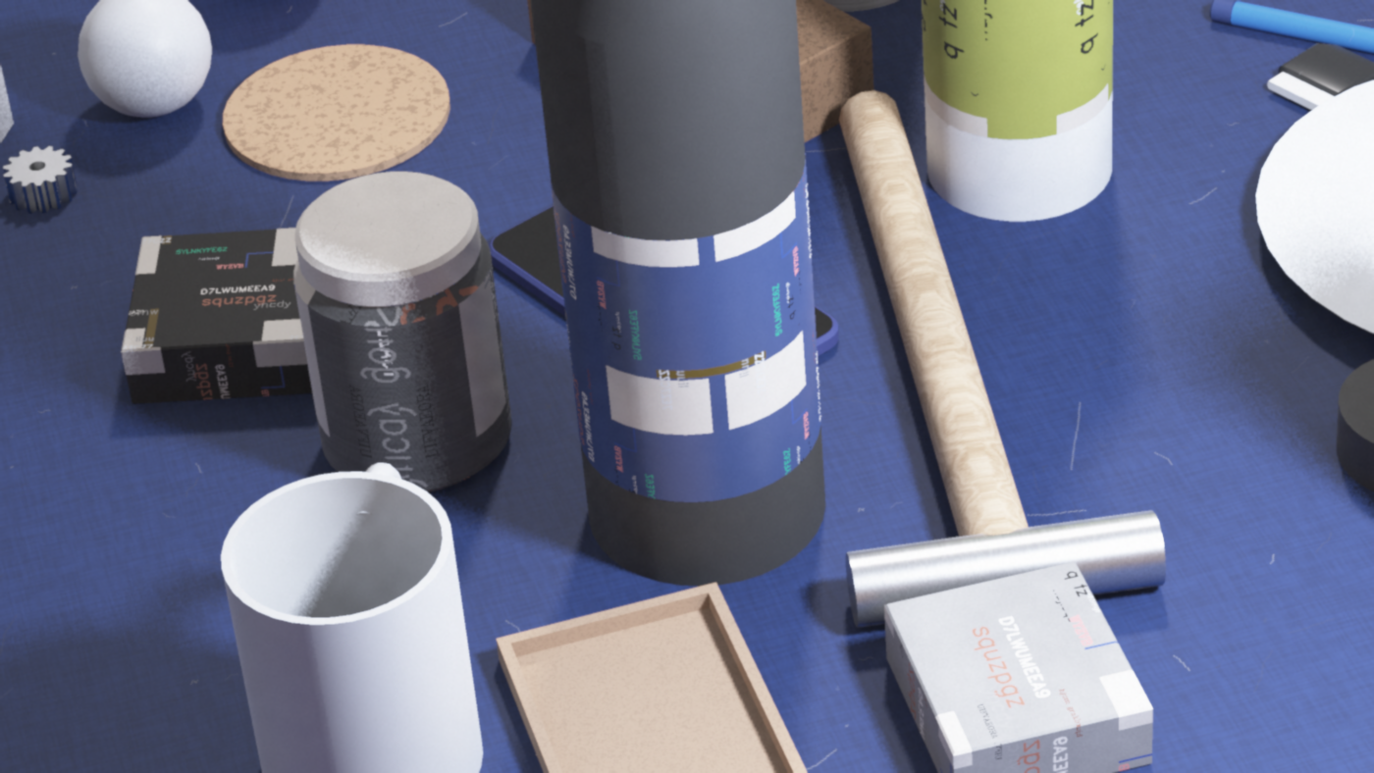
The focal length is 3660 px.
closest to lens, the plug located at <1321, 75> or the jar located at <401, 329>: the jar
camera range to the box located at <215, 318>: 1.4 m
range to the spot at pixel <998, 22>: 1.4 m
the spot at pixel <901, 680> z-depth: 1.3 m
farther of the spot at pixel <1101, 288> and the mug located at <359, 664>: the spot at pixel <1101, 288>
3D distance between the spot at pixel <541, 720> and the spot at pixel <998, 22>: 0.4 m
distance from camera to the spot at pixel <1028, 46>: 1.4 m
the spot at pixel <541, 720> camera distance: 1.3 m
